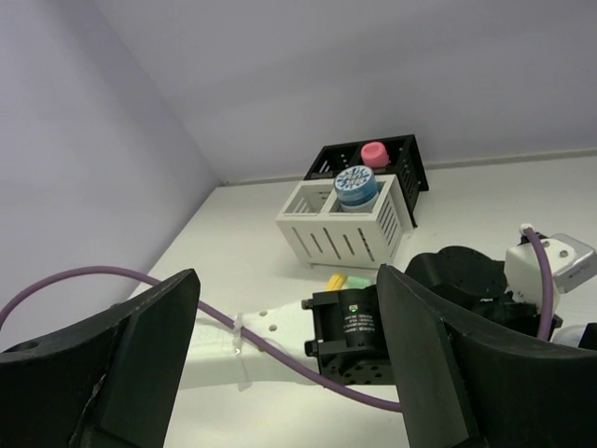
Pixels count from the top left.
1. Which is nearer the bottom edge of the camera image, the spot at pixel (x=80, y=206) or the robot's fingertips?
The robot's fingertips are closer to the bottom edge than the spot at pixel (x=80, y=206).
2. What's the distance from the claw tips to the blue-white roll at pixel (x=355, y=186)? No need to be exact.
The fingertips are 41 cm from the blue-white roll at pixel (x=355, y=186).
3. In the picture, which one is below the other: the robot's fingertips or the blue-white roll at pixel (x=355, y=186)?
In the picture, the robot's fingertips are below the blue-white roll at pixel (x=355, y=186).
